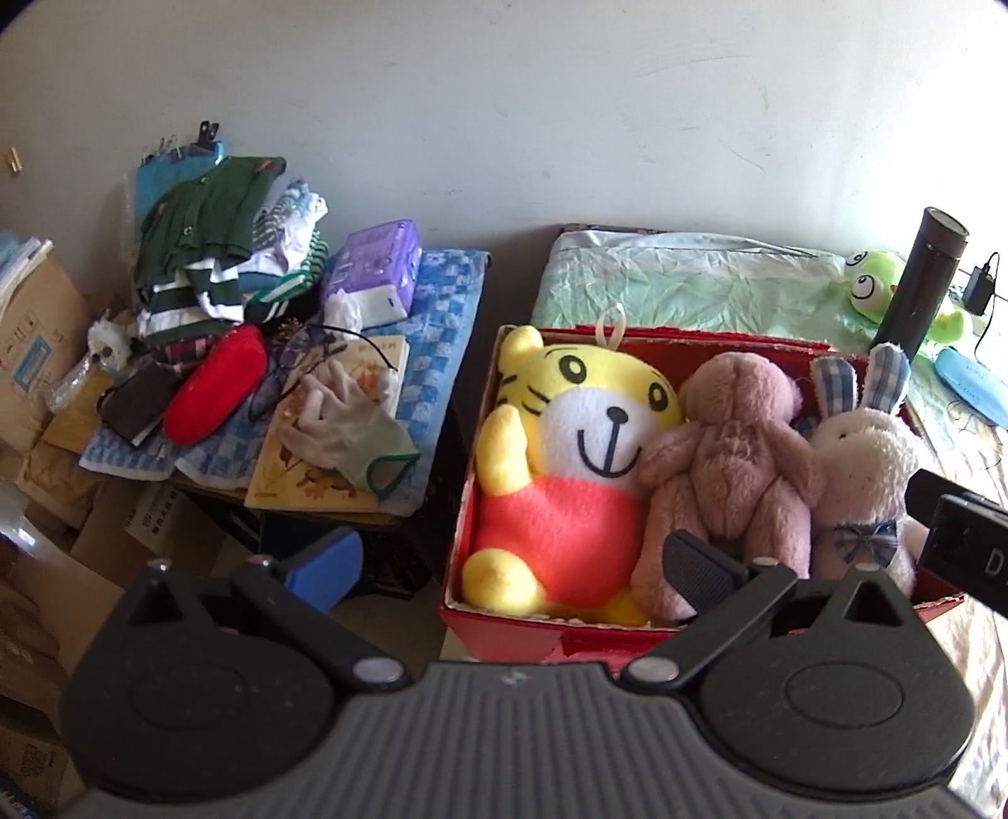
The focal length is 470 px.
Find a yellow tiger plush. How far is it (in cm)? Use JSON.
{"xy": [575, 413], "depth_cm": 24.1}
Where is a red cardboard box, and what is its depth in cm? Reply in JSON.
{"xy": [495, 638], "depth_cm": 21.2}
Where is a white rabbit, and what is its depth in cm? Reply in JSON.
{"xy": [869, 453], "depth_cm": 18.7}
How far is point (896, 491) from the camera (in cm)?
17.6
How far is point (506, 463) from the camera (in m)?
0.236
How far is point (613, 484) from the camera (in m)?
0.239
